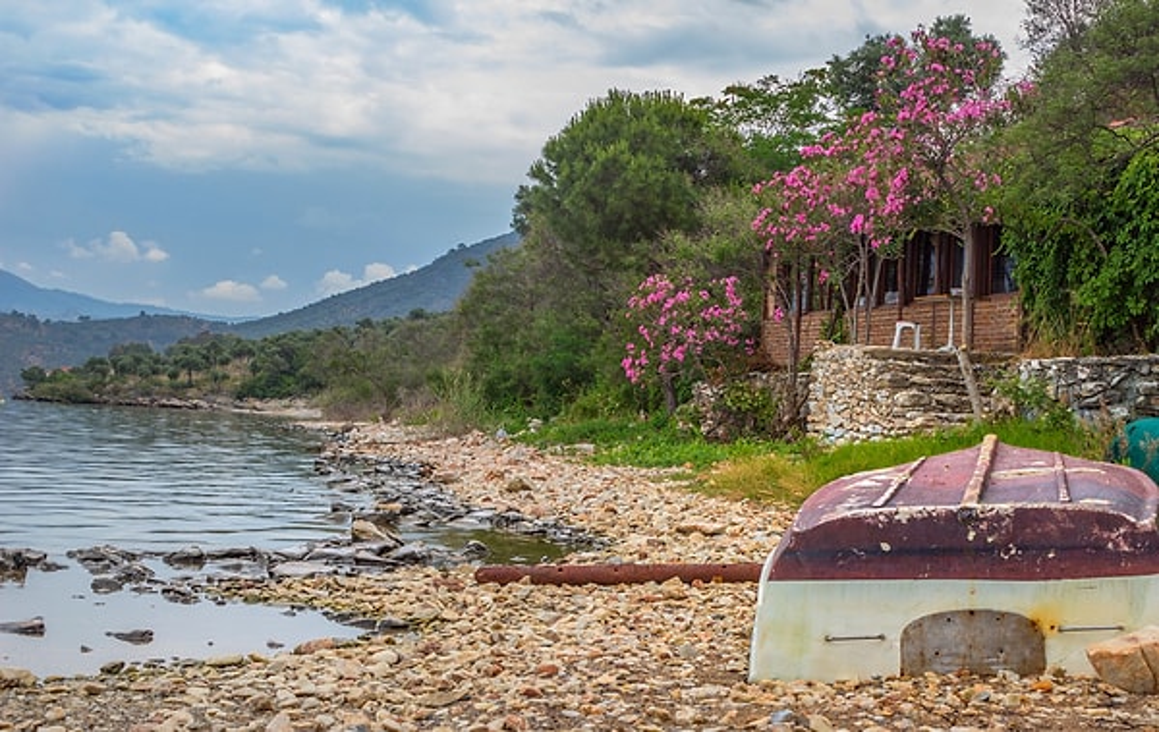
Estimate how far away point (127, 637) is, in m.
8.20
